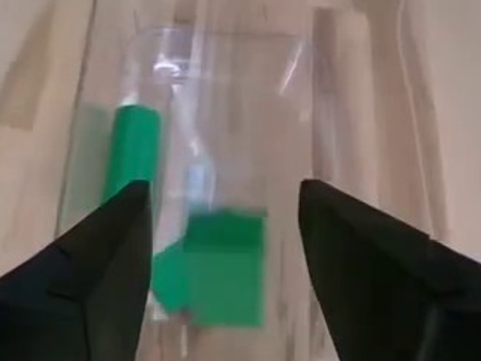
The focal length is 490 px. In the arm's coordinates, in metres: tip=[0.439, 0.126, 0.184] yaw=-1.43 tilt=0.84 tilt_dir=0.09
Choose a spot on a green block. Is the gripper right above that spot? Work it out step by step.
Green block: at (215, 270)
Spot straight below the gripper: (188, 303)
Gap right in the image: about 0.016 m
Gap up in the image: about 0.018 m
Image right, in the arm's axes = (cos(yaw), sin(yaw)) = (cos(-1.43), sin(-1.43)) = (0.140, -0.990)
Image up, in the arm's axes = (-sin(yaw), cos(yaw)) = (0.990, 0.140)
Move = gap right * image right + gap up * image up = 0.016 * (0.140, -0.990) + 0.018 * (0.990, 0.140) = (0.020, -0.013) m
New position = tip + move = (0.439, 0.126) + (0.020, -0.013) = (0.459, 0.113) m
Length of the move = sqrt(0.020^2 + (-0.013)^2) = 0.024 m
Lined up (within 0.02 m)? 0.024 >= 0.02, so no
